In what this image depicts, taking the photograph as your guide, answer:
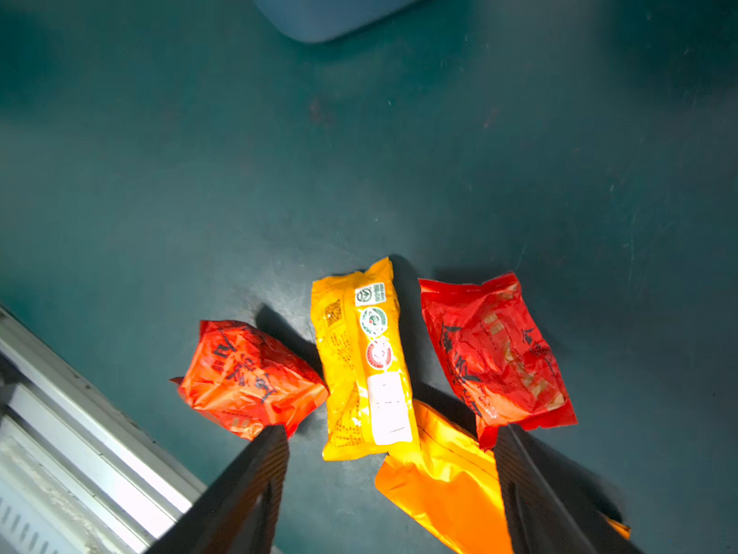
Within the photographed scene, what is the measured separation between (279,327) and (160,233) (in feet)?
0.392

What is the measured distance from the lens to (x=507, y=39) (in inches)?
7.62

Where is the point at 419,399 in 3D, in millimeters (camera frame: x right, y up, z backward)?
(33, -74, -201)

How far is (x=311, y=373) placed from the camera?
0.199 m

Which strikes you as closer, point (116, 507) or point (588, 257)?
point (588, 257)

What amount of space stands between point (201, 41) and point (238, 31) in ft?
0.103

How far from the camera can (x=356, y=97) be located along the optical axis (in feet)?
0.699

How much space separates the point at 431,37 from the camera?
0.203 m

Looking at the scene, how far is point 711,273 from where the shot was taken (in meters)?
0.170

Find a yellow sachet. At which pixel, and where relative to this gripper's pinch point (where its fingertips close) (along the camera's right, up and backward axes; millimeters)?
(363, 359), offset (-10, 7, -79)

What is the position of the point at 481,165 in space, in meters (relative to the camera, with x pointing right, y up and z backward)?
(0.072, 0.066, -0.196)

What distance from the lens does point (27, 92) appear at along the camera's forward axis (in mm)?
272

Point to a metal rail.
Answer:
(50,384)

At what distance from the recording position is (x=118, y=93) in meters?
0.253

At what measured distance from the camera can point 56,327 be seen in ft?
0.859

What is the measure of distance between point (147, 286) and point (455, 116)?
255 mm

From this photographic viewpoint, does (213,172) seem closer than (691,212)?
No

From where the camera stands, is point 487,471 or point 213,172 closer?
point 487,471

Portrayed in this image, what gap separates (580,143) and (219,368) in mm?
254
